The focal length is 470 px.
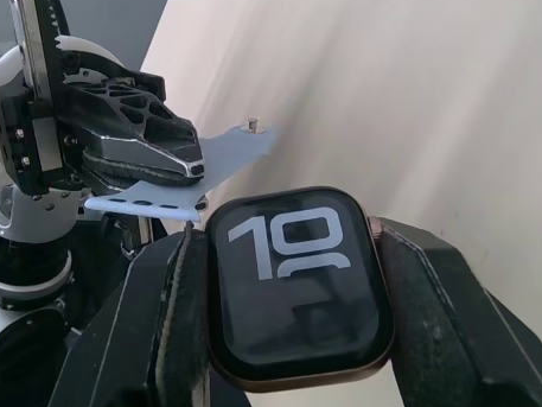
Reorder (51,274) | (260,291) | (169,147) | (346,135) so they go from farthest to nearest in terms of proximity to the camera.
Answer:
(51,274) → (346,135) → (169,147) → (260,291)

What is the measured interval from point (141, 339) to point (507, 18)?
177mm

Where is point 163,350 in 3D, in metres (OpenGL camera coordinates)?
(-0.014, -0.019, -0.060)

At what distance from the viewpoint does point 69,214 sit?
0.905 ft

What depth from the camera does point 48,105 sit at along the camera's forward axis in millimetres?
151

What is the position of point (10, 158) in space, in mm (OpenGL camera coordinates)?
(-92, 16, -157)

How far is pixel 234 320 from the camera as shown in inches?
3.26

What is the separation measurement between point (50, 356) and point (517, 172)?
0.297 metres

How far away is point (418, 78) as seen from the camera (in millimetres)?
204

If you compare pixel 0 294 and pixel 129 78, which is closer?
pixel 129 78

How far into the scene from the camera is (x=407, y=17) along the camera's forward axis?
0.725ft

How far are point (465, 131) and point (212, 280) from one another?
127 mm

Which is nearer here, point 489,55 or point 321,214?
point 321,214

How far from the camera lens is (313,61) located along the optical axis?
27.9cm

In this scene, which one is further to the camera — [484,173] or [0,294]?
[0,294]

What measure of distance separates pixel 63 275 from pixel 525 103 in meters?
0.282

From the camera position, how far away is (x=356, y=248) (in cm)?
9.0

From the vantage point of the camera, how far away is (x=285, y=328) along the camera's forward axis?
8.1cm

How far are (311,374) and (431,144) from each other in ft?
0.436

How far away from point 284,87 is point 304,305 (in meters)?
0.237

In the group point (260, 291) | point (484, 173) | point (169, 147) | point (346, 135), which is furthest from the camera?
point (346, 135)

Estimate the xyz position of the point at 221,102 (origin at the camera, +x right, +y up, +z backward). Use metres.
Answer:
(-0.041, 0.082, -0.380)

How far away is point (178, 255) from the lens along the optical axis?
81 millimetres
